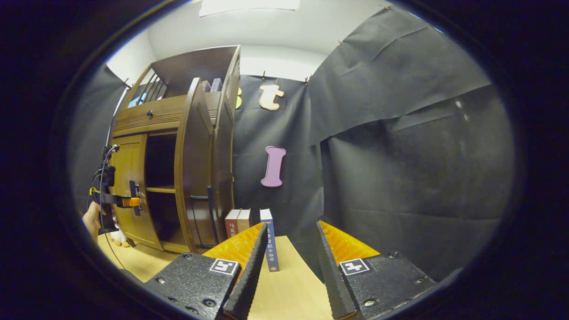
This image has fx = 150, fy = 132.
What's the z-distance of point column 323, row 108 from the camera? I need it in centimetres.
100.1 centimetres
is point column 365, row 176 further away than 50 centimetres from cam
Yes
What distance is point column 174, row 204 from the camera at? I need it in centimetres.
64.1 centimetres
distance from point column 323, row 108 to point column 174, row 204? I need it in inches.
47.0 inches
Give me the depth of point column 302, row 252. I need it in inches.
44.2 inches
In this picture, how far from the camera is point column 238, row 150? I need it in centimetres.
109.8 centimetres
